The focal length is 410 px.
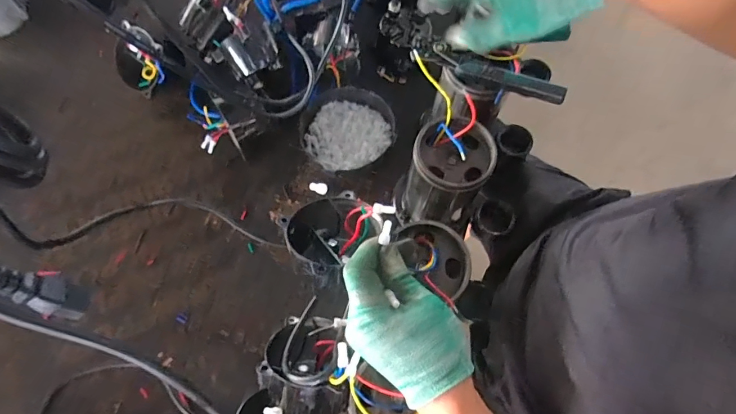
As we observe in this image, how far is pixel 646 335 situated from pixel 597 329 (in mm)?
46

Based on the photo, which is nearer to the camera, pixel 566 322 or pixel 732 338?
pixel 732 338

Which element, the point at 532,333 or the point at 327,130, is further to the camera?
the point at 327,130

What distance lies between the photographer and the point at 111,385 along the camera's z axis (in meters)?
0.530

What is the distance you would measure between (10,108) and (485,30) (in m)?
0.841

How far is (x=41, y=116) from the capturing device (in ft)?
2.436

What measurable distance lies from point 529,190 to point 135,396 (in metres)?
0.605

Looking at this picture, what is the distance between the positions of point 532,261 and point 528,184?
178 mm

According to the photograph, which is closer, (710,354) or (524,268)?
(710,354)

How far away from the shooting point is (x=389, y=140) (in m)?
0.633

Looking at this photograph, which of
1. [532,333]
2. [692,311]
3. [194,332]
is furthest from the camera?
[194,332]

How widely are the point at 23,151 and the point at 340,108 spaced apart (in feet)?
1.517

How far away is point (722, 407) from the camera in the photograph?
19.3 centimetres

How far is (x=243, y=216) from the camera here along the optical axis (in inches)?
24.63

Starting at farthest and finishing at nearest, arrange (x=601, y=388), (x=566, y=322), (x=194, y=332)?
1. (x=194, y=332)
2. (x=566, y=322)
3. (x=601, y=388)

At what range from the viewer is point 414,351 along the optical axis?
306 mm

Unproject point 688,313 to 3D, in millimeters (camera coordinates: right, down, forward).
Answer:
(182, 61, 232)

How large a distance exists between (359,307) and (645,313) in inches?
7.60

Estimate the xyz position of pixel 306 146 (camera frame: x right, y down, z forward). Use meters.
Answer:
(-0.098, -0.096, 0.649)

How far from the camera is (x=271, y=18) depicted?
654 mm

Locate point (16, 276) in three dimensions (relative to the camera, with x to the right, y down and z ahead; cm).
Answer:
(-21.8, 4.3, 25.3)

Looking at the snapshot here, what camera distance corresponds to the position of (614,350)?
0.276 metres

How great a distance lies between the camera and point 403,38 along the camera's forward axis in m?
0.667
